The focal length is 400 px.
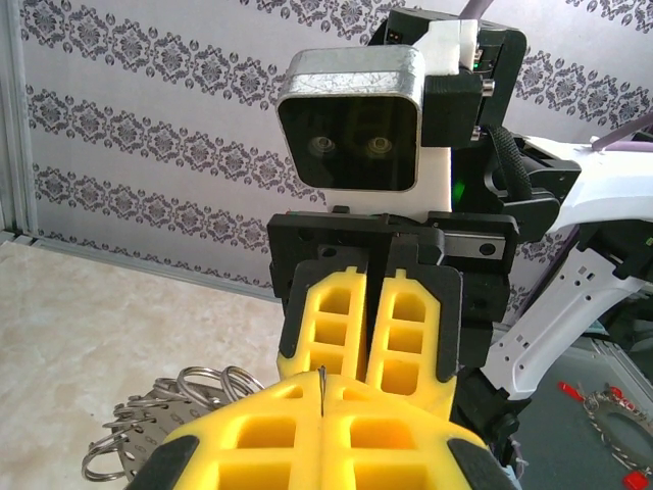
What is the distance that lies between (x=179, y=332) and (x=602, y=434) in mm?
734

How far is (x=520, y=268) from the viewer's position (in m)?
0.812

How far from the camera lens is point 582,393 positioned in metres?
0.763

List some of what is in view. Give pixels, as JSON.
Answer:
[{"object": "small rings", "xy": [131, 421]}]

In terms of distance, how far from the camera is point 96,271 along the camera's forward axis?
2.188ft

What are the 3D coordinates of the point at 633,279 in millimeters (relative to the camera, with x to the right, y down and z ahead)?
(315, 31, 399)

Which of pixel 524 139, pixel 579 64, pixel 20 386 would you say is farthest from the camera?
pixel 579 64

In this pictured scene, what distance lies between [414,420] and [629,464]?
0.820 metres

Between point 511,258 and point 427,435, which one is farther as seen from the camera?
point 511,258

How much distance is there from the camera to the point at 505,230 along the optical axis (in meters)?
0.158

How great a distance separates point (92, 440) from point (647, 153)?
612 mm

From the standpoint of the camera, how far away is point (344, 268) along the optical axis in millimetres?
145

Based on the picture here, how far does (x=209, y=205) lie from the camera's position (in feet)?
2.402

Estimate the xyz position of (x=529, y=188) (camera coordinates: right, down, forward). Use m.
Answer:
(0.122, -0.035, 0.233)

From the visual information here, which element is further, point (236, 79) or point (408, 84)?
point (236, 79)

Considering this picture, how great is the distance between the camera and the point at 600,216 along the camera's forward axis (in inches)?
12.37

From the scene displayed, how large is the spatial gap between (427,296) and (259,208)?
2.062 feet

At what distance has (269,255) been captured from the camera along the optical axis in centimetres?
79.1
